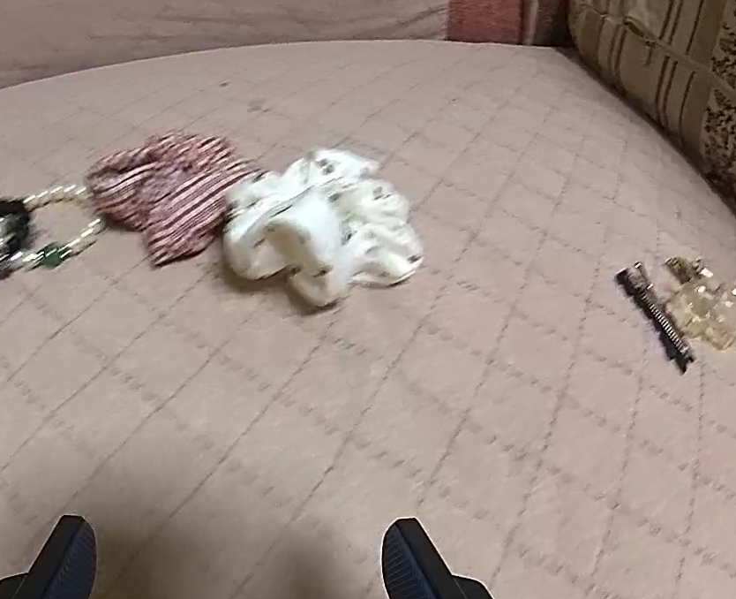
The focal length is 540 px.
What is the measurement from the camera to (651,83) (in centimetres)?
43.7

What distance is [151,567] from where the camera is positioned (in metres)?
0.149

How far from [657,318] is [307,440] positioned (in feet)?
0.620

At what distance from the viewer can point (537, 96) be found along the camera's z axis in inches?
17.12

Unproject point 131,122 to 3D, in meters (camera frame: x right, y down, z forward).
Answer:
(-0.160, -0.131, 0.345)

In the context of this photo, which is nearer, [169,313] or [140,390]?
[140,390]

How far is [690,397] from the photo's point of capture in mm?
221

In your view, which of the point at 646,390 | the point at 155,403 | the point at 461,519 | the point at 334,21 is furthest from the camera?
the point at 334,21

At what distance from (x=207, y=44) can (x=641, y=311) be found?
454mm

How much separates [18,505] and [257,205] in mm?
154

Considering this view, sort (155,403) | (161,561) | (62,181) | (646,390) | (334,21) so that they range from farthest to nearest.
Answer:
1. (334,21)
2. (62,181)
3. (646,390)
4. (155,403)
5. (161,561)

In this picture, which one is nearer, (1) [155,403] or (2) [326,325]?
(1) [155,403]

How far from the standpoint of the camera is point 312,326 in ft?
0.752

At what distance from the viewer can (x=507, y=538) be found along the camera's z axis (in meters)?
0.168

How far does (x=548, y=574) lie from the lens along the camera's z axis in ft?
0.522

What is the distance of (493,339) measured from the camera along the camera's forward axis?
0.763ft

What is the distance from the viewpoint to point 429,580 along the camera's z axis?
84 mm

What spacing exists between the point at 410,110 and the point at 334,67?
0.099 meters

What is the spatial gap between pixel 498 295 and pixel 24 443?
0.217 metres

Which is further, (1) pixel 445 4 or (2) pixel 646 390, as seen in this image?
(1) pixel 445 4

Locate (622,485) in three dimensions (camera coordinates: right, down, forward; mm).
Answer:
(102, 65, 186)

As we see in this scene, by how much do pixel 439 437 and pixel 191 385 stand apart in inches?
3.87

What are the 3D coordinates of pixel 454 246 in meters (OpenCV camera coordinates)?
(0.045, -0.027, 0.274)
